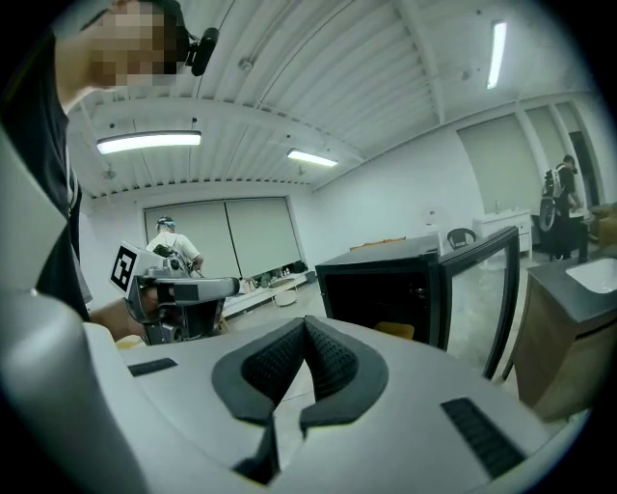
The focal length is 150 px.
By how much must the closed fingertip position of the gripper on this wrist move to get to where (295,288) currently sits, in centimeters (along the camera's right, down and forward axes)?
(-30.1, 100.1, 339.3)

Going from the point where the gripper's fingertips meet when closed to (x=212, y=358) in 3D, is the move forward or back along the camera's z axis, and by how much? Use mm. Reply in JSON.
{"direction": "back", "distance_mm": 59}

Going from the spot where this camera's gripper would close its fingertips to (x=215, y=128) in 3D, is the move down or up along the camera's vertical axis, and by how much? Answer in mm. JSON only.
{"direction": "up", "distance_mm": 1699}

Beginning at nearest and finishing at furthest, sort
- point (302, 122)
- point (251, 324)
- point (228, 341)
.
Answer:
point (228, 341), point (302, 122), point (251, 324)

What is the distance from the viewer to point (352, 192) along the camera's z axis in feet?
12.28

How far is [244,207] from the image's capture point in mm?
3463

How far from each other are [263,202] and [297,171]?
122.2cm

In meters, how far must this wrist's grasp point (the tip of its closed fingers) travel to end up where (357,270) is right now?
0.34

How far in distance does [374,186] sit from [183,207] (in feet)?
14.75

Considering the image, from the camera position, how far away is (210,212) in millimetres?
2976

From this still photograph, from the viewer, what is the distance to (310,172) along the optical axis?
3786 millimetres

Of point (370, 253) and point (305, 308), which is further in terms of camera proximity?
point (305, 308)

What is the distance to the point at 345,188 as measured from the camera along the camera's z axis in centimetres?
386.3

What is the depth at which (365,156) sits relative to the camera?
10.565 ft

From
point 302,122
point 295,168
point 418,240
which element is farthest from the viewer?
point 295,168

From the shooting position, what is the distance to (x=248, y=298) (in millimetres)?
2952

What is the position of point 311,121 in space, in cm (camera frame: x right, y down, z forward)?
(6.2, -197.2, 190.5)

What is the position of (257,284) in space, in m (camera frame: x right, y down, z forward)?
(-1.240, 0.964, 3.441)

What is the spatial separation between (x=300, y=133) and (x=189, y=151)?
6.055 ft

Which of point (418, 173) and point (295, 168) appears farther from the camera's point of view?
point (295, 168)

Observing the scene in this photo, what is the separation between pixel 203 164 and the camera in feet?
7.29

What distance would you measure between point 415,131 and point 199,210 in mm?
5034

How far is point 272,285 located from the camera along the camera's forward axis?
3.36 metres

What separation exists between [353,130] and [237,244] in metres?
3.48

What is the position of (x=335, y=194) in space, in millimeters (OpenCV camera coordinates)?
(798, -1503, 4140)

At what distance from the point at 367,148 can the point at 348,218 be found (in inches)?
73.83

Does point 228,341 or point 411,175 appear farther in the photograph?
point 411,175
